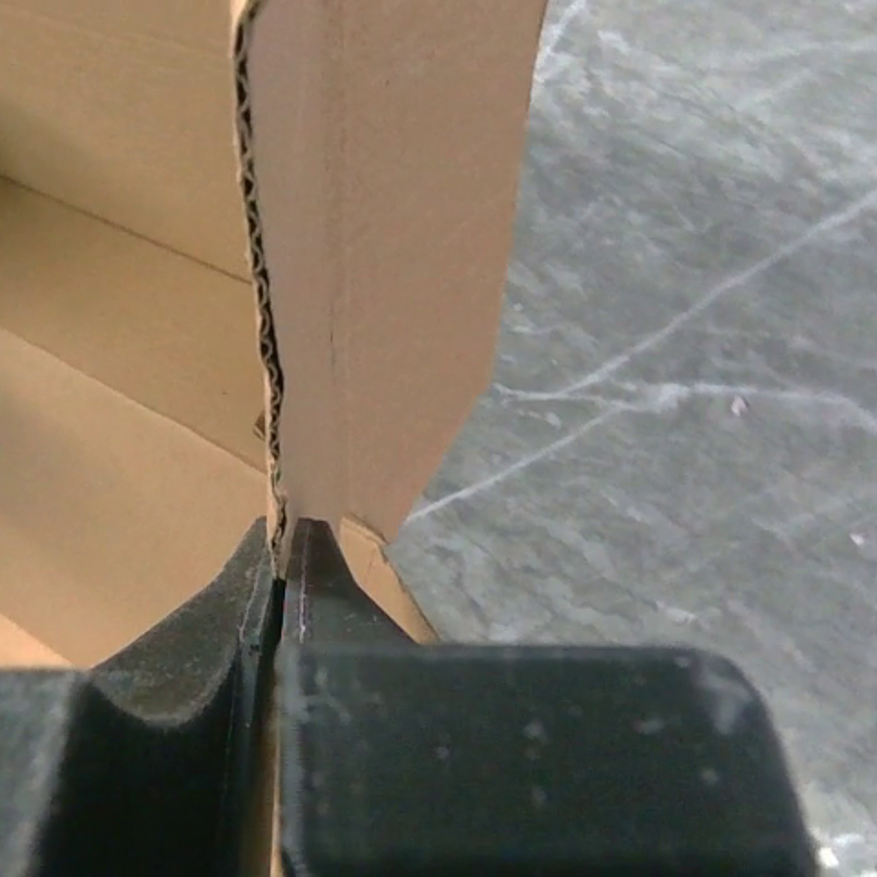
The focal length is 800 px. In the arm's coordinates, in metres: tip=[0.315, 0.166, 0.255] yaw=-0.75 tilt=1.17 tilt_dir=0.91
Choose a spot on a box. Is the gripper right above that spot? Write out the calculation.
Box: pixel (167, 200)
Spot straight below the gripper: (418, 618)
Error right in the image: about -0.067 m
Error up in the image: about 0.133 m
Image right, in the arm's axes = (cos(yaw), sin(yaw)) = (cos(-0.75), sin(-0.75)) = (0.732, -0.682)
Image up, in the arm's axes = (-sin(yaw), cos(yaw)) = (0.682, 0.732)
Move = error right * image right + error up * image up = -0.067 * (0.732, -0.682) + 0.133 * (0.682, 0.732) = (0.042, 0.143) m
New position = tip + move = (0.315, 0.166) + (0.042, 0.143) = (0.357, 0.309) m
Length of the move = sqrt(0.042^2 + 0.143^2) = 0.149 m
Lined up (within 0.02 m)? 0.149 >= 0.02, so no
